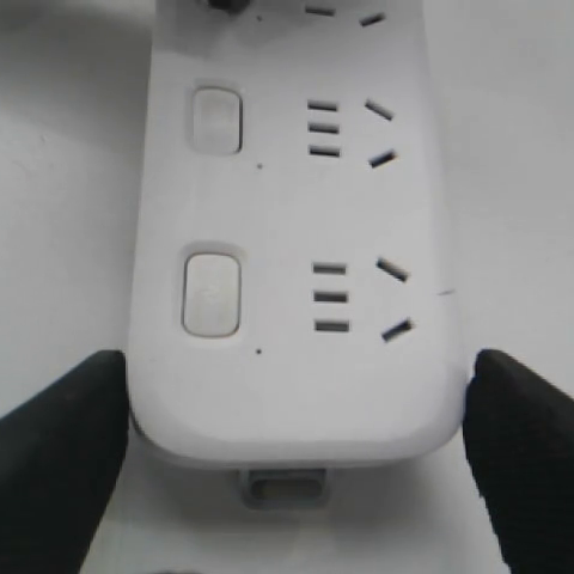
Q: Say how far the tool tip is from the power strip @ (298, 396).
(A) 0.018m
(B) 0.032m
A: A
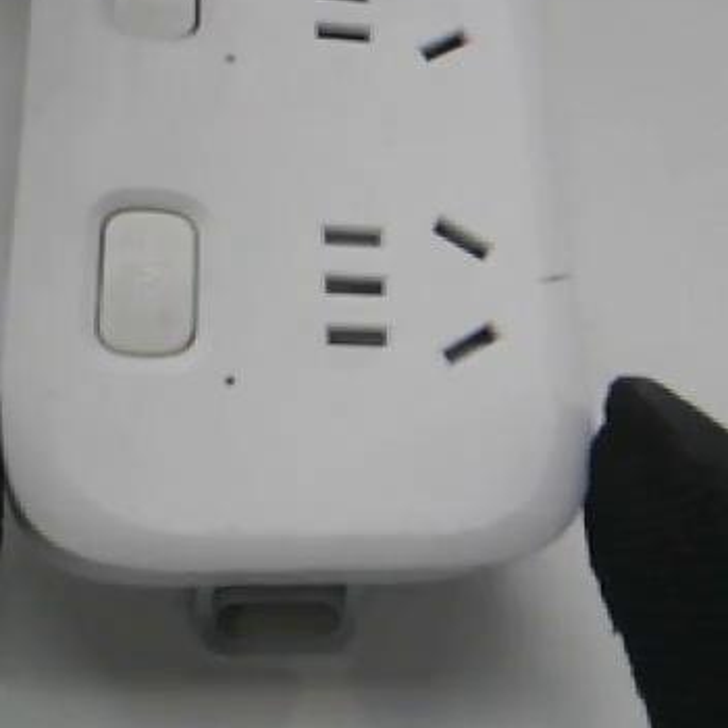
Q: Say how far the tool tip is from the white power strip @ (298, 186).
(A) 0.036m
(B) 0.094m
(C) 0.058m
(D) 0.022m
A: A
